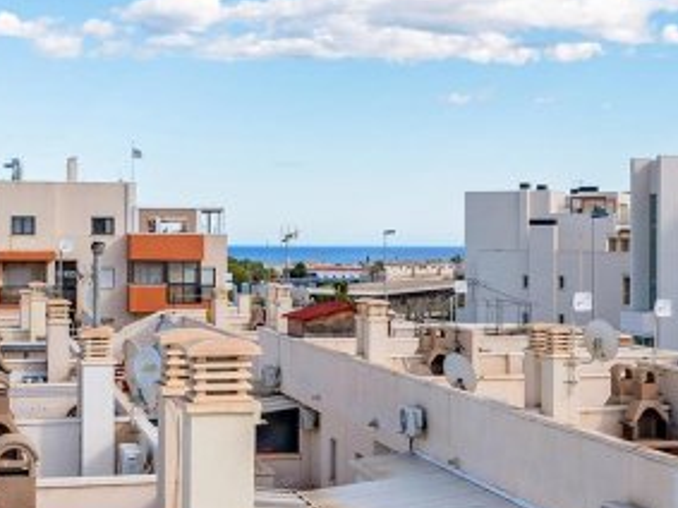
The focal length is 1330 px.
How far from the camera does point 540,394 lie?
1810 centimetres

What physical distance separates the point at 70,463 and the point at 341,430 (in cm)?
615

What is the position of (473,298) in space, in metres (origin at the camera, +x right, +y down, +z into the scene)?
(6.68, 2.18, 67.23)

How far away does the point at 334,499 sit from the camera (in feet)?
52.9

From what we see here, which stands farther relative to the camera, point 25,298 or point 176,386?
point 25,298

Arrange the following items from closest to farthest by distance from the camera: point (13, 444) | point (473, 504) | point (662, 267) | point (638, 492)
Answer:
point (13, 444) → point (638, 492) → point (473, 504) → point (662, 267)

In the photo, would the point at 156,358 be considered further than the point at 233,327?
No

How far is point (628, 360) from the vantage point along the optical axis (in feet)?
74.5

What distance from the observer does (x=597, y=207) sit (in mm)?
70075

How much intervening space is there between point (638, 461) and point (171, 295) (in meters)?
42.6

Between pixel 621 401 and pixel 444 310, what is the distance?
55972mm

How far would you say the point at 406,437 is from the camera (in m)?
19.1

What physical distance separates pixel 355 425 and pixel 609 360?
4.44 meters

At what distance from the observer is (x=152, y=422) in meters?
18.7

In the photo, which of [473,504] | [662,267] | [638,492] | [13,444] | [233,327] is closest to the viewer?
[13,444]

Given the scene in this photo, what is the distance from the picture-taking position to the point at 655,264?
54399 millimetres

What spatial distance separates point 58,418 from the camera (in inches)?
755

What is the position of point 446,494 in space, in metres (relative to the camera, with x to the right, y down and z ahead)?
(1.27, 2.84, 16.20)

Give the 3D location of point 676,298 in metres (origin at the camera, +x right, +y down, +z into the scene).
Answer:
(13.24, 1.70, 53.09)

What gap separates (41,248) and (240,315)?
1823 centimetres

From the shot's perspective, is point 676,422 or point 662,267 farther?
point 662,267

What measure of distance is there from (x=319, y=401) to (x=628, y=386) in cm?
689

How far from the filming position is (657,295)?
2114 inches
